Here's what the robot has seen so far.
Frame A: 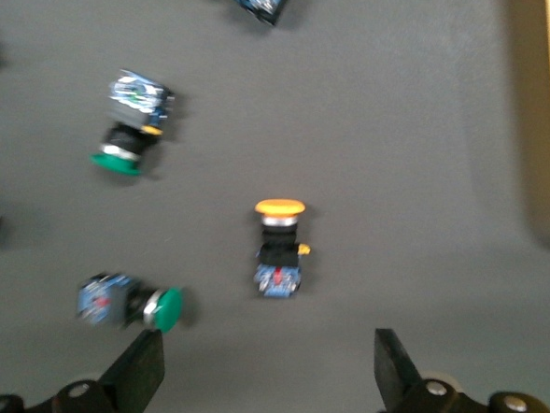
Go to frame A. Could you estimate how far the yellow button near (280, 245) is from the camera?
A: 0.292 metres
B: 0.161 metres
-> A
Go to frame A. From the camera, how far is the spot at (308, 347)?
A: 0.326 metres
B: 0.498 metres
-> A
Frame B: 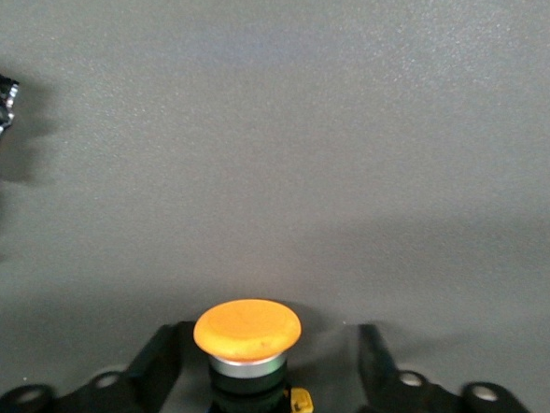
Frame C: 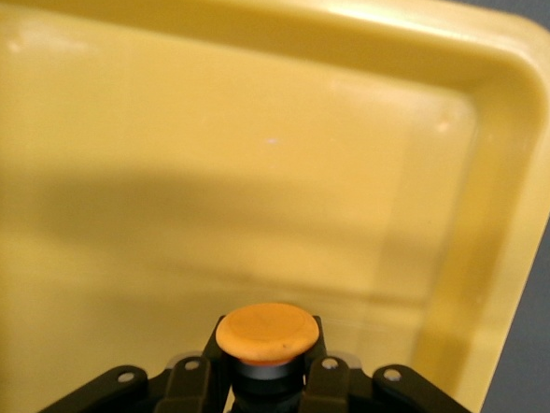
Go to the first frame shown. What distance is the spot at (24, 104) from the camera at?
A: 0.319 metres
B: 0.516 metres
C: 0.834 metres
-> A
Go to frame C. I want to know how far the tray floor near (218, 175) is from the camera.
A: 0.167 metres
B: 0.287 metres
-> A
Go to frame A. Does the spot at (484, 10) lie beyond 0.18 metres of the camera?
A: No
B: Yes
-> B
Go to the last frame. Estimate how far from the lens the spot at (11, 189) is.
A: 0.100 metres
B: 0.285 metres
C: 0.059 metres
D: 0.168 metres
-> D
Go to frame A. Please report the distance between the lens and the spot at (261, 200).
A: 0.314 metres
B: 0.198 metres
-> A
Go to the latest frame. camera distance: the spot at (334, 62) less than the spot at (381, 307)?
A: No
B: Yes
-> B
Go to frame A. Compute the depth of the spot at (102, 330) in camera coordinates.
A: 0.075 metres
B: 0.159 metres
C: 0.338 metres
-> C
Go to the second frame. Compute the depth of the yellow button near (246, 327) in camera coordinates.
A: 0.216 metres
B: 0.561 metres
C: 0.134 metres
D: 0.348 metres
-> C
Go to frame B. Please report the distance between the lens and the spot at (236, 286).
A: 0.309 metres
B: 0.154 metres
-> B
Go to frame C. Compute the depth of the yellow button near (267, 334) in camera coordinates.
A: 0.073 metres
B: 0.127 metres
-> B
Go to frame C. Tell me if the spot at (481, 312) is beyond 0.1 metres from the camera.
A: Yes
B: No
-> A
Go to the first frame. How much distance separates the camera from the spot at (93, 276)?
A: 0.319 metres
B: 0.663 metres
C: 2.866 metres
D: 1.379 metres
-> A
